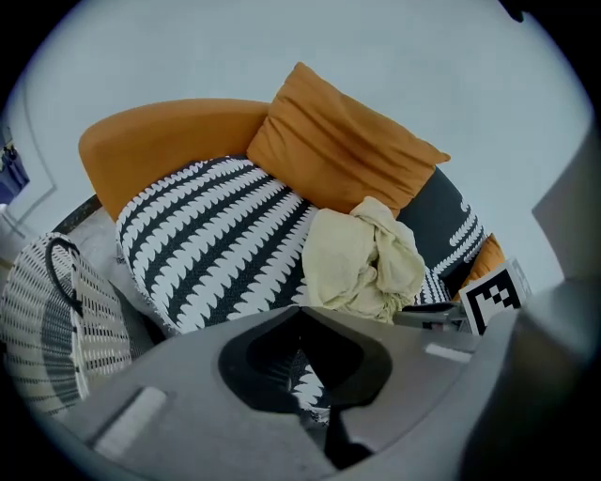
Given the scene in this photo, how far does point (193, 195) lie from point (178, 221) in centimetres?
6.5

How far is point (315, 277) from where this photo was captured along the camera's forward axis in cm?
22.7

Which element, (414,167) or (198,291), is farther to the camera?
(414,167)

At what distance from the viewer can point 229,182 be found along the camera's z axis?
0.309 m

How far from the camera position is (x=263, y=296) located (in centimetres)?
23.2

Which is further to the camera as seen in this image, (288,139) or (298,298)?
(288,139)

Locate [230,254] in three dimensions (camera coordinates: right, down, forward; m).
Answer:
(-0.125, 0.029, 0.241)

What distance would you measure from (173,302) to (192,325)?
0.047 metres

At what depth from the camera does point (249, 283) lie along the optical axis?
0.234 m

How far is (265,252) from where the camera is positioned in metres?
0.275

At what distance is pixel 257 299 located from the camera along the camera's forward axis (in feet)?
0.742

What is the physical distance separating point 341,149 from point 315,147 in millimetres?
64

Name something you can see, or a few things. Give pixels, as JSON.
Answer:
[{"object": "clothes", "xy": [367, 253]}]

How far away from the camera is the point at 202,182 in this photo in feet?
0.885

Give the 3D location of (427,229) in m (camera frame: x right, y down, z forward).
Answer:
(0.496, -0.032, 0.439)

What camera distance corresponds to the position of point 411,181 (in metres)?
0.288

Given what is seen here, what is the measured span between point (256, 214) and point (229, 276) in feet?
0.482

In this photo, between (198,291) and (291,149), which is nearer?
(198,291)
